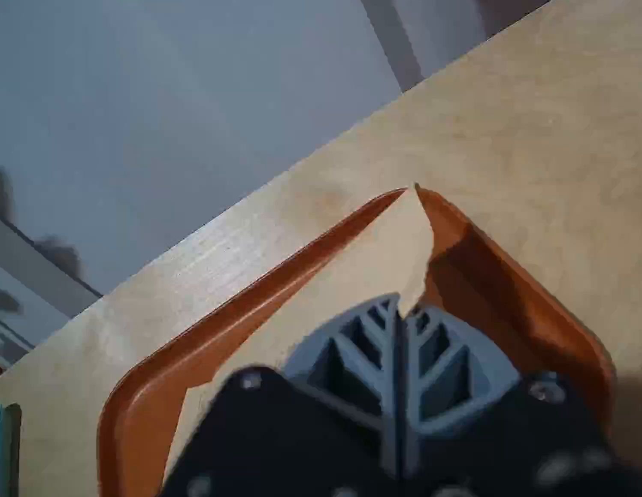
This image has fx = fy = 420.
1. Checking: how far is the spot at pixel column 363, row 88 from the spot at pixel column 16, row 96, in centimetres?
about 101.5 cm
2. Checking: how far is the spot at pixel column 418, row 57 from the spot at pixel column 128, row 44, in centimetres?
about 96.0 cm
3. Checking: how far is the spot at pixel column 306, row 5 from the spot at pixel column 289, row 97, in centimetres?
about 26.5 cm
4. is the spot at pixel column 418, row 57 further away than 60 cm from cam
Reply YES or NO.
YES
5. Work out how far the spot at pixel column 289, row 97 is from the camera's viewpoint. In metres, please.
about 1.210 m
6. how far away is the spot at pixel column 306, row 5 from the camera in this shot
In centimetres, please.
about 106.0 cm
